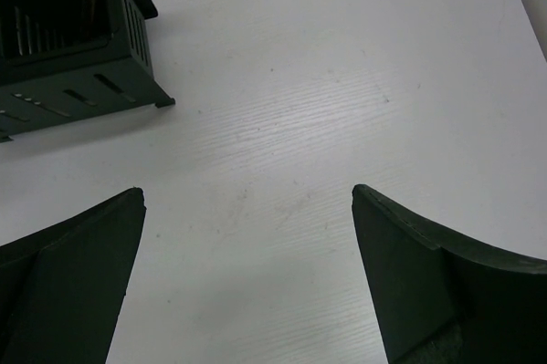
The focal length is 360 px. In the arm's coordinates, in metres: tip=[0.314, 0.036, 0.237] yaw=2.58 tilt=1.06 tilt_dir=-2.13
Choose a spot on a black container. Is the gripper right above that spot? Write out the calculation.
Black container: at (44, 77)
Where the gripper would land: (259, 207)
Offset right in the picture ≈ -0.143 m
Offset up in the picture ≈ 0.086 m
Picture right, in the arm's axes = (cos(yaw), sin(yaw)) = (cos(2.58), sin(2.58)) = (-0.846, 0.533)
Picture up, in the arm's axes = (-sin(yaw), cos(yaw)) = (-0.533, -0.846)
Move = offset right × picture right + offset up × picture up = -0.143 × (-0.846, 0.533) + 0.086 × (-0.533, -0.846) = (0.075, -0.149) m
Goal = tip + move = (0.314, 0.036) + (0.075, -0.149) = (0.389, -0.113) m
Distance to move = √(0.075² + (-0.149)²) = 0.167 m
Lined up (within 0.02 m)? 0.167 ≥ 0.02, so no
